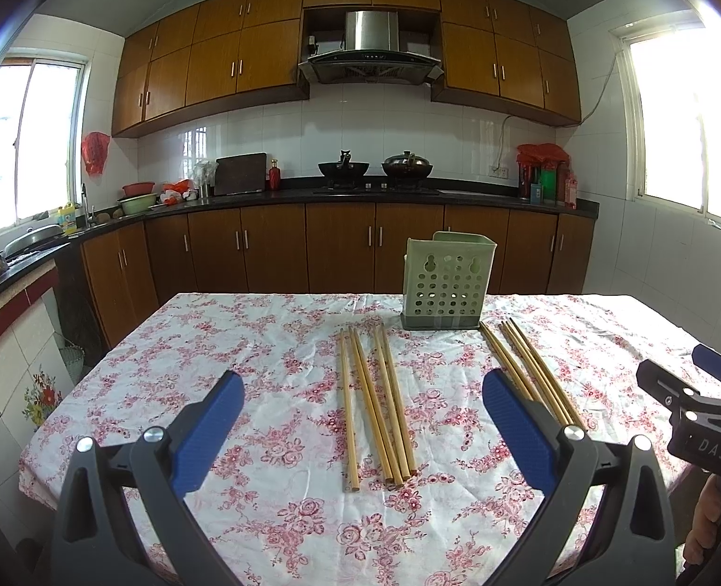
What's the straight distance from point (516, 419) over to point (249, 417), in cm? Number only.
26.8
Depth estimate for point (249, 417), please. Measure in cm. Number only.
26.9
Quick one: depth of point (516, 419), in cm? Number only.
8.4
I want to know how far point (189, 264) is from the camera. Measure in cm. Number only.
162.3
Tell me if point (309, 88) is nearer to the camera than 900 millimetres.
no
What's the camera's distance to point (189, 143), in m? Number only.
1.855
